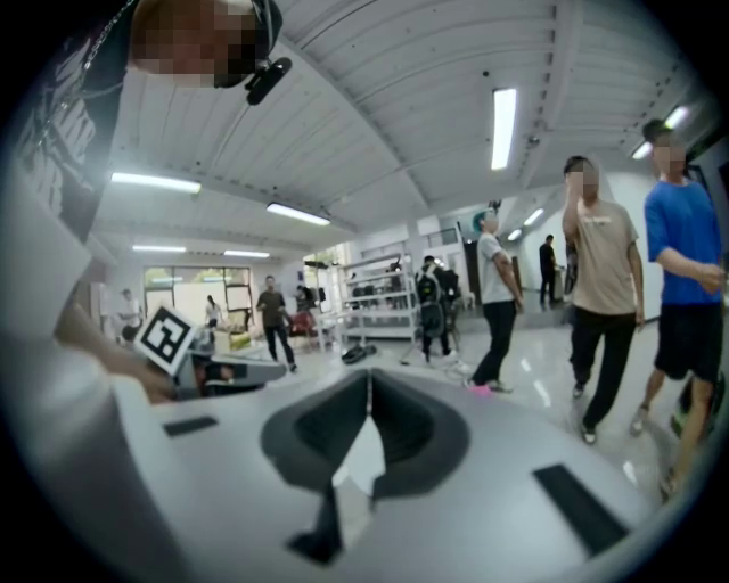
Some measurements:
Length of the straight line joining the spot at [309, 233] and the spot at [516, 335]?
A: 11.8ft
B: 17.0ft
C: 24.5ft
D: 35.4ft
B
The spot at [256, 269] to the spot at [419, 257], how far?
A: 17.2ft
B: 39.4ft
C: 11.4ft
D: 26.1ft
A
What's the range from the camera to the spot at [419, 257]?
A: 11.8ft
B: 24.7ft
A
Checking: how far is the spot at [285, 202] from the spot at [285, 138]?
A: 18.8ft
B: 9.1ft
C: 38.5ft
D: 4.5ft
D
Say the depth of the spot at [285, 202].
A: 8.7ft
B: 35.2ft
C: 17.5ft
A
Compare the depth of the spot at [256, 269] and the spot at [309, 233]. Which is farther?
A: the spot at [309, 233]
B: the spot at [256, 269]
B
